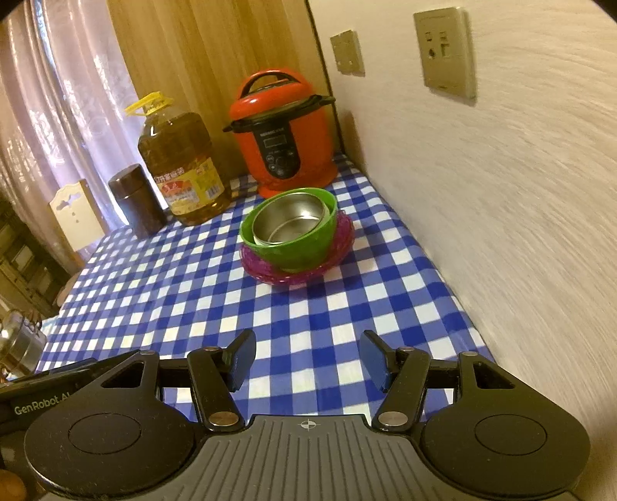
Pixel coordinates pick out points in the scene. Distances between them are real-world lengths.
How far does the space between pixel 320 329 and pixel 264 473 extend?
13.04 inches

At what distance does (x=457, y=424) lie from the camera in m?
0.052

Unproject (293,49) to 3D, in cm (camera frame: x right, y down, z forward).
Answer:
(-3.7, -56.7, 59.9)

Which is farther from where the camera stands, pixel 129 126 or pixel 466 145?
pixel 129 126

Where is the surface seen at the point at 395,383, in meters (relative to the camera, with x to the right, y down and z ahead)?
(0.024, 0.032, 0.073)

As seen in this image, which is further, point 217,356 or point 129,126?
point 129,126

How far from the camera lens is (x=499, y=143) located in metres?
0.180

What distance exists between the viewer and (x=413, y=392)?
68mm

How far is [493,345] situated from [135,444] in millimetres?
342

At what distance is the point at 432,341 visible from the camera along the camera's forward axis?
309 mm

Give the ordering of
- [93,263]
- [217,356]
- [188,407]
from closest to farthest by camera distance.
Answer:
[217,356] < [188,407] < [93,263]

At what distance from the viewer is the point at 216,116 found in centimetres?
68.6

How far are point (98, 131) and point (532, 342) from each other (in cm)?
202.8

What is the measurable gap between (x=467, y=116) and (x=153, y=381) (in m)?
0.291

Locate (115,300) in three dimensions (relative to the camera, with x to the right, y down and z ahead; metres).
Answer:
(-0.434, 0.076, 0.543)

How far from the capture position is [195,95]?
63.3cm

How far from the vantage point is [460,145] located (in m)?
0.241

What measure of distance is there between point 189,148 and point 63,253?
6.885 feet

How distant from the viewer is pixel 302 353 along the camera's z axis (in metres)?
0.348

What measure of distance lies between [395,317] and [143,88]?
2.681 feet

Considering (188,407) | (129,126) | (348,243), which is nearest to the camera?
(188,407)

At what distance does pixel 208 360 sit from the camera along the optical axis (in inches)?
3.41

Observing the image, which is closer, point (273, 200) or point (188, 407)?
point (188, 407)
